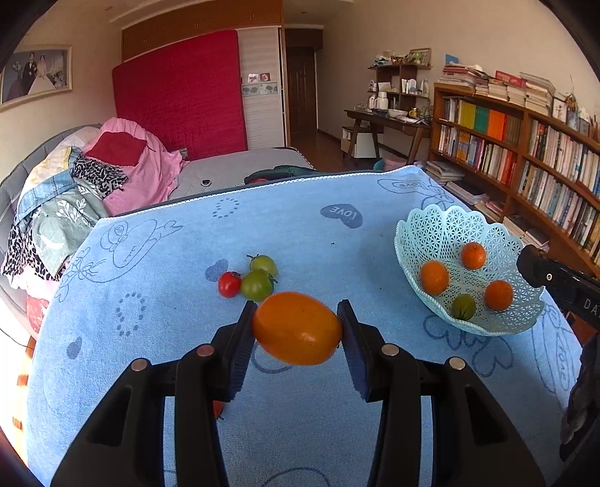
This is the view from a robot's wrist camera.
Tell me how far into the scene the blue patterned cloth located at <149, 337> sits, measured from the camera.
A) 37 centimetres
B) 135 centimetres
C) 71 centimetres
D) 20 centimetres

D

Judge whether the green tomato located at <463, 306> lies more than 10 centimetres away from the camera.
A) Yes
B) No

A

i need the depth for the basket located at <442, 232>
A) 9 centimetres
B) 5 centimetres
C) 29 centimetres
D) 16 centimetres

C

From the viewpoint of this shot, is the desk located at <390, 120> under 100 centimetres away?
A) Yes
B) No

B

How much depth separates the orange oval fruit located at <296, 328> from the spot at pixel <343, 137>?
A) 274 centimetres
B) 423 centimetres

A

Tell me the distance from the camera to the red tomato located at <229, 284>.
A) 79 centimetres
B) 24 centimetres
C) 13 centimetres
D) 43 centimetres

B

